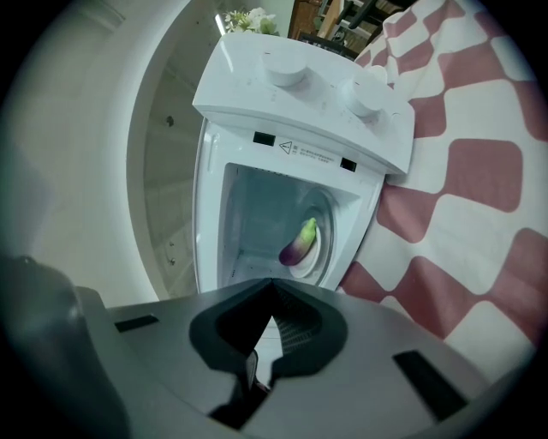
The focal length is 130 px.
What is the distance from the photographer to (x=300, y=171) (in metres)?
0.140

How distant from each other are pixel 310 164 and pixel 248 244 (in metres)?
0.380

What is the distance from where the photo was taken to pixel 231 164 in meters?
0.141

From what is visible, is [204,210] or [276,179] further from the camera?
[276,179]

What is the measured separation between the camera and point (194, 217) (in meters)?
0.147

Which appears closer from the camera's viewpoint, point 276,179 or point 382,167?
point 382,167

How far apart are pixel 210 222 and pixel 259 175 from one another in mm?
262

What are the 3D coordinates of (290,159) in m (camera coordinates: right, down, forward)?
(0.017, -0.063, 0.135)

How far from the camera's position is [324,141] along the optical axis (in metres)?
0.116

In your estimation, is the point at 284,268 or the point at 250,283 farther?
the point at 284,268

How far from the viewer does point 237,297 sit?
0.072 m

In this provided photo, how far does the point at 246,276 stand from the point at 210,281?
0.206 metres

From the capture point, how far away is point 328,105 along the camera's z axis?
8.9 centimetres

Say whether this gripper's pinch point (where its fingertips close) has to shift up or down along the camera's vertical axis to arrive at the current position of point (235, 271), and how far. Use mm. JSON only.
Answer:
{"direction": "down", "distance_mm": 110}

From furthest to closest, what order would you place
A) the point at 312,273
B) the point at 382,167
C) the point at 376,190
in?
the point at 312,273 > the point at 376,190 > the point at 382,167

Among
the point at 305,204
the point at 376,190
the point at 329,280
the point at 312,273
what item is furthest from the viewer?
the point at 305,204

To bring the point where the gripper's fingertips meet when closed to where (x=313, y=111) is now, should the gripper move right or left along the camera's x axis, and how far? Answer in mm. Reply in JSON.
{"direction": "right", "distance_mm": 40}

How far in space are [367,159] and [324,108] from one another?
0.250ft

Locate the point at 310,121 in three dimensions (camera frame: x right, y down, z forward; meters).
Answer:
(0.030, -0.081, 0.094)

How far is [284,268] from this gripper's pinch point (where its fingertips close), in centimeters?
32.9

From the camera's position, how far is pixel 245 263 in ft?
1.352

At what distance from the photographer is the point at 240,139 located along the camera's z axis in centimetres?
12.4

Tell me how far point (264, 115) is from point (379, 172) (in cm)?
16.0

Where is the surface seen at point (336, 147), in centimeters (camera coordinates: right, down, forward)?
(6.5, -7.3, 12.1)

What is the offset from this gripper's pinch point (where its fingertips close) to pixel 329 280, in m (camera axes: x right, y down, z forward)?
(0.098, 0.056, 0.090)

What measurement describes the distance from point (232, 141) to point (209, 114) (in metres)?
0.036

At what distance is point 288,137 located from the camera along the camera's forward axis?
0.125m
